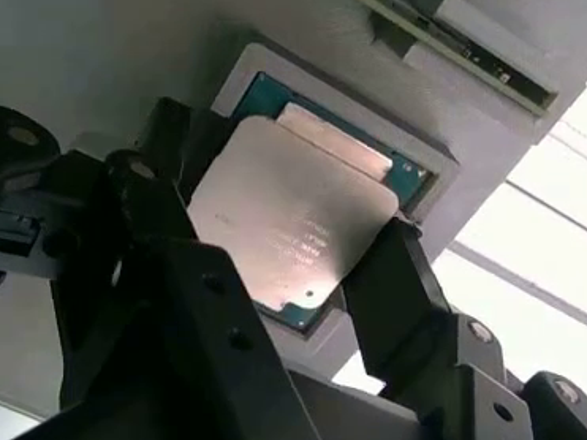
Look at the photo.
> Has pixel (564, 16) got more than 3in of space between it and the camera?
Yes
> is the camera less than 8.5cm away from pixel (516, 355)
No
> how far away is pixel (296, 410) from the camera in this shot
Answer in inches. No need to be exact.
3
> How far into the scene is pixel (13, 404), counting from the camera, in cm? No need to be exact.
20
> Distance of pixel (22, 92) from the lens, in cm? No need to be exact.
14
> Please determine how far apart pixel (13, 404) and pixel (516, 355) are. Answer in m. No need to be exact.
0.16
